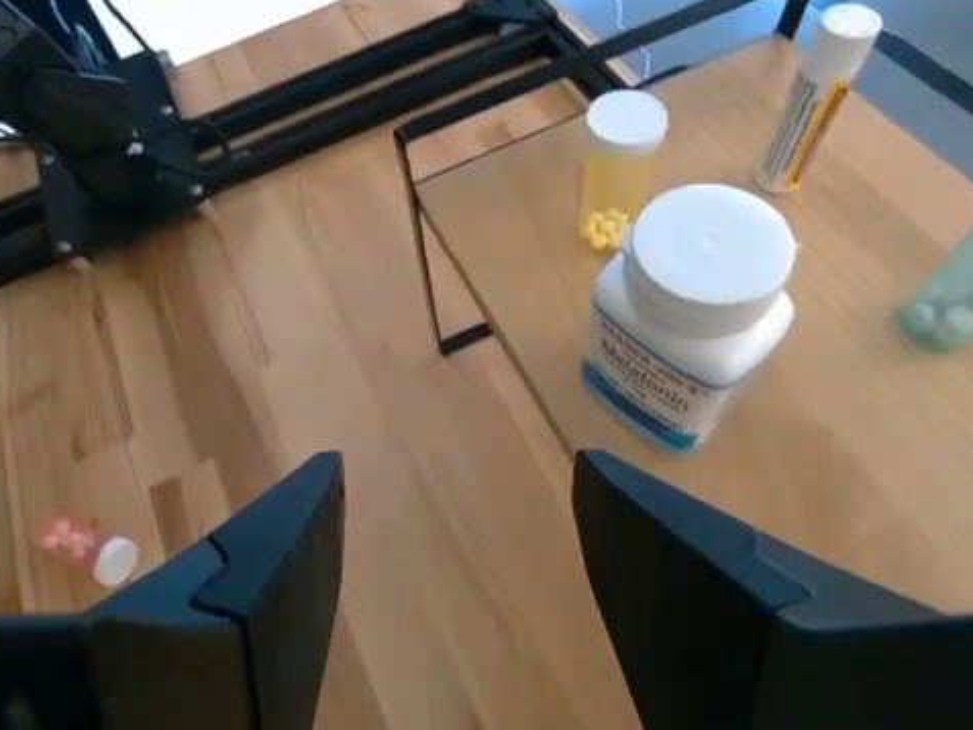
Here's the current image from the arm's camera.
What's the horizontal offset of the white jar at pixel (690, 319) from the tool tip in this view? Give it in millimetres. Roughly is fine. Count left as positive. -61
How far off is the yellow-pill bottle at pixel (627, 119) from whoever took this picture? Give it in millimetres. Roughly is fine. 222
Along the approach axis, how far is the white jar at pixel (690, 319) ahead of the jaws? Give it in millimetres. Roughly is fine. 64
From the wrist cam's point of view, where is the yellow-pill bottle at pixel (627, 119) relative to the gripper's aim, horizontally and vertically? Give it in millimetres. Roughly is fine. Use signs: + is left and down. (-64, -55)
